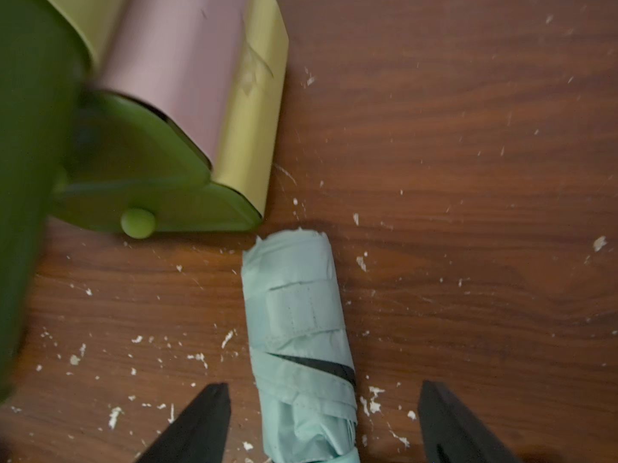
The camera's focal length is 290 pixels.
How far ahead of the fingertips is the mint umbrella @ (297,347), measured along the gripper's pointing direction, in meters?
approximately 0.067 m

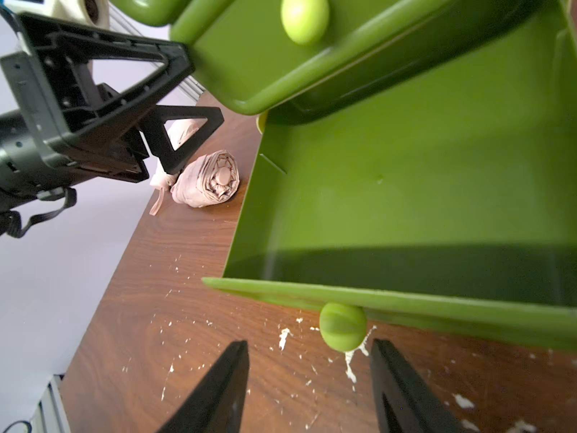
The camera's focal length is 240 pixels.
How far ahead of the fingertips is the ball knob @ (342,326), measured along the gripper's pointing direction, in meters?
approximately 0.016 m

